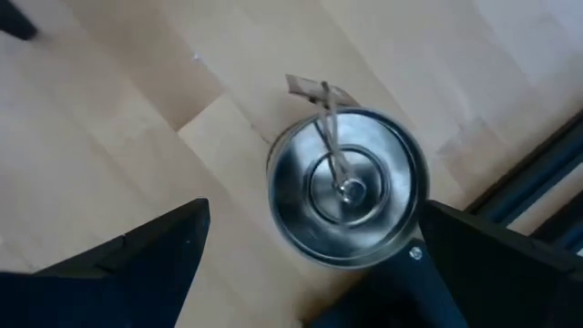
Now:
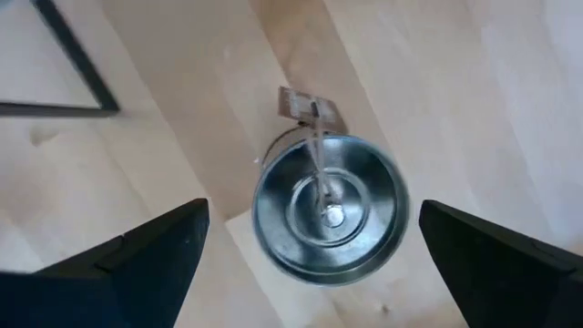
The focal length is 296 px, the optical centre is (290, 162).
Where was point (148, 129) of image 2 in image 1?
[74, 48]
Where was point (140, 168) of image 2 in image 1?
[74, 92]
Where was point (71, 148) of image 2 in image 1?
out of view
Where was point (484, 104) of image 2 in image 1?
out of view
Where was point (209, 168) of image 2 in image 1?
[148, 76]
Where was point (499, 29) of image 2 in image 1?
out of view
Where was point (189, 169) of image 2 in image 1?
[127, 81]
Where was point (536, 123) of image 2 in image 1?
out of view
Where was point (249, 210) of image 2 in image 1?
[200, 113]
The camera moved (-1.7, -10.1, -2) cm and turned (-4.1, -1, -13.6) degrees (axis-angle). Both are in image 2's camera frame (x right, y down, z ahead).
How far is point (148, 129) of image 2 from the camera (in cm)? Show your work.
In image 1: (74, 48)
Lens distortion: small
Corrected for the turn = (74, 48) rotated by (4.1, 1, 13.6) degrees = (110, -24)
Shift in y = -24 - 129 = -153 px
Pixels from centre = -24 - 162 = -186 px
Depth = (focal length * move down - pixels from centre * move ahead) / shift = (296 * (-10.1) - (-186) * (-2)) / (-153) = (-2989.6 - 372) / (-153) = -3361.6 / (-153) = 22.0 cm
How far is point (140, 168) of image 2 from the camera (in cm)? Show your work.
In image 1: (74, 92)
Lens distortion: small
Corrected for the turn = (74, 92) rotated by (4.1, 1, 13.6) degrees = (102, 21)
Shift in y = 21 - 168 = -147 px
Pixels from centre = 21 - 162 = -141 px
Depth = (focal length * move down - pixels from centre * move ahead) / shift = (296 * (-10.1) - (-141) * (-2)) / (-147) = (-2989.6 - 282) / (-147) = -3271.6 / (-147) = 22.3 cm
